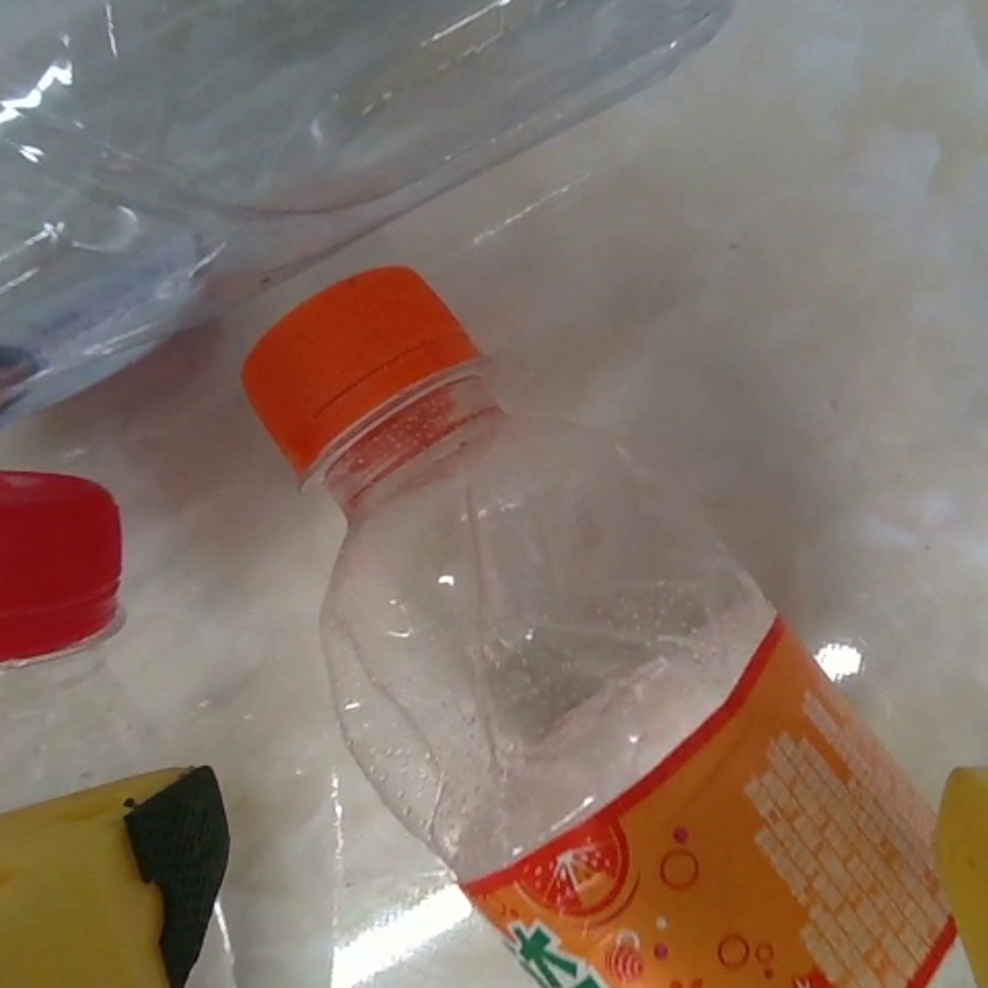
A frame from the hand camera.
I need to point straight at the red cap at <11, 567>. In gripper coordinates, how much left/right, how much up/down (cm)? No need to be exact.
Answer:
Left by 7 cm and up by 2 cm.
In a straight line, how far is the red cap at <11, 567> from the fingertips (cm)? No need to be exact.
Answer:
8 cm.
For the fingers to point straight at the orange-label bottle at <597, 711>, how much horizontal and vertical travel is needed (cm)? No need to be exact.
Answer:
Right by 0 cm and up by 1 cm.
